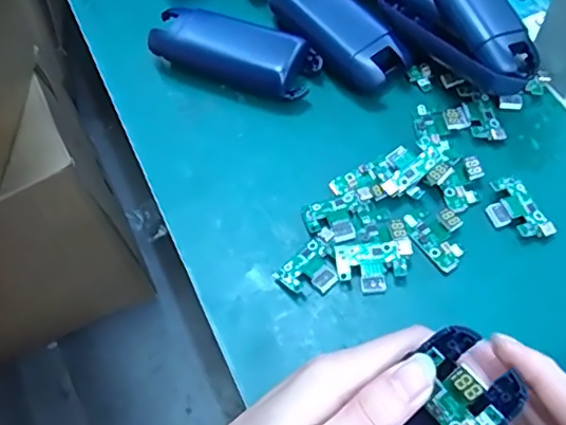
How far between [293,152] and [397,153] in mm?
63

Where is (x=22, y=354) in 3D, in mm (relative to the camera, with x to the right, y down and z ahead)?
(-478, 261, 1100)

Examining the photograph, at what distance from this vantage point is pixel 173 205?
1.182 ft

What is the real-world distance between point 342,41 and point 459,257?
0.150 meters

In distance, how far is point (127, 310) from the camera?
1.128 metres

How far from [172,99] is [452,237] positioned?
20.3cm

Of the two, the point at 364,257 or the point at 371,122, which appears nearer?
the point at 364,257

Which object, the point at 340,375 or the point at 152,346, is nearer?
the point at 340,375

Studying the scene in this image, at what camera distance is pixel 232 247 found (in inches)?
13.66

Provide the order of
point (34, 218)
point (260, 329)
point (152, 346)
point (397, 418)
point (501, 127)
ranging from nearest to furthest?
1. point (397, 418)
2. point (260, 329)
3. point (501, 127)
4. point (34, 218)
5. point (152, 346)

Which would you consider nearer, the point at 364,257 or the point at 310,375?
the point at 310,375

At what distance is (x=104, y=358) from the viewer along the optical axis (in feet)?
3.601

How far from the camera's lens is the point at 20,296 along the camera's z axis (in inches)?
33.94

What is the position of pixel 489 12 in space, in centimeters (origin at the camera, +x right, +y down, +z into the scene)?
(12.8, -12.4, 37.7)

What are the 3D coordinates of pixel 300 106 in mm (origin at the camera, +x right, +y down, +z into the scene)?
(11, -68, 388)

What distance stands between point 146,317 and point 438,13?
0.879 metres

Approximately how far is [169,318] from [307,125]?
806 millimetres

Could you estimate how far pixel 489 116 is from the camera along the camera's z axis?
1.203 feet

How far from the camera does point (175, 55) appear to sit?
0.402m

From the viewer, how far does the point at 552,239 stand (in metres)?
0.331

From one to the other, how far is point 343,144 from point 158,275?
32.70 inches

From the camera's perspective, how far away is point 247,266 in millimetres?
341

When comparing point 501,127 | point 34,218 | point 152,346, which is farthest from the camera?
point 152,346
